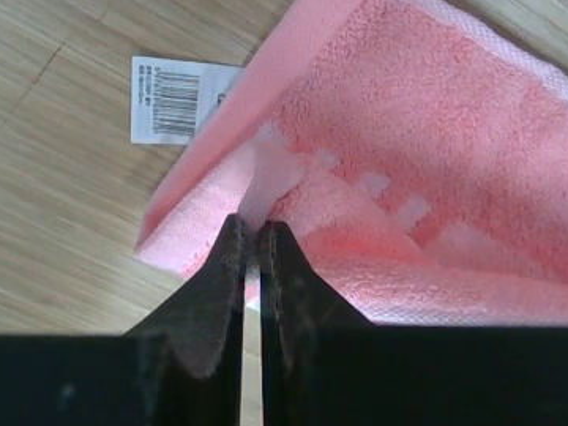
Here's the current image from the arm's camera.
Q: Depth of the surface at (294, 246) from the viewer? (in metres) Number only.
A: 0.12
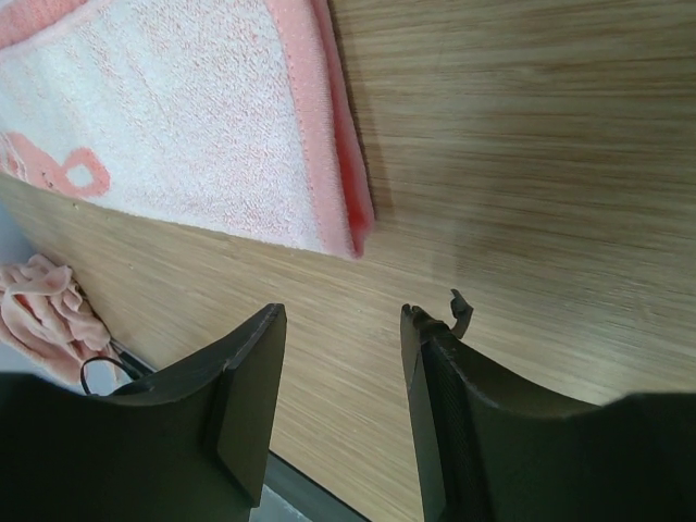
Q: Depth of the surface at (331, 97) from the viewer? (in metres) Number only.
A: 0.14
